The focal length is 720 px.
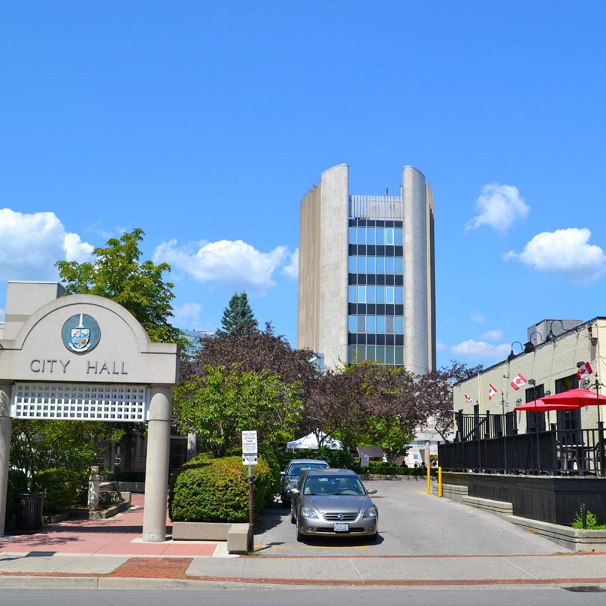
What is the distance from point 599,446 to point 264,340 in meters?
30.4

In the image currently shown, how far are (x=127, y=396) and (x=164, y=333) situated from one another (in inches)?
717

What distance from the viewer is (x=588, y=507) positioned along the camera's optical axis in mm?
15211

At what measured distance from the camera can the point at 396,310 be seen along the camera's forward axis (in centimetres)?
7762

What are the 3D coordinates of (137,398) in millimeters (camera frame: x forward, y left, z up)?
(15688, 3635, -2097)

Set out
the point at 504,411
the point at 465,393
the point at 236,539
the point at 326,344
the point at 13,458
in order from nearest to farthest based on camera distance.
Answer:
the point at 236,539 → the point at 13,458 → the point at 504,411 → the point at 465,393 → the point at 326,344

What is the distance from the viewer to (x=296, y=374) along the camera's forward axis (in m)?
42.8

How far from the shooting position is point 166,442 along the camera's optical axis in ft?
51.0

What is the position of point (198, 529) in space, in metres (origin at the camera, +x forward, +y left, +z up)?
(15.46, 2.26, -4.89)

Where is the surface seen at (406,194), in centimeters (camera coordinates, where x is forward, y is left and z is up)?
(7919, -1142, 1204)

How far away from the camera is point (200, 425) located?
23.2 meters

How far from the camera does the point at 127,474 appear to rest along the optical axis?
1337 inches

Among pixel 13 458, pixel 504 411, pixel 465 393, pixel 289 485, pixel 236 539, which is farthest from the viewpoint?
pixel 465 393

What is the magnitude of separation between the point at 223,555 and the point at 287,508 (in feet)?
30.1

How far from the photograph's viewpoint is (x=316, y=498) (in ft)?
51.2

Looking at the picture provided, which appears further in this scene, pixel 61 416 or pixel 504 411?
pixel 504 411

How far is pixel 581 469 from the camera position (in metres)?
15.6

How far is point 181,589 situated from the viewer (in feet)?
36.2

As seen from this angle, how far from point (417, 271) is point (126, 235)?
47647mm

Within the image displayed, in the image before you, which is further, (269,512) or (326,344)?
(326,344)

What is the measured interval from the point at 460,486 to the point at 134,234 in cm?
2050

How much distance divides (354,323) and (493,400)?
47776 millimetres

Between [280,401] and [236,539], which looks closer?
[236,539]
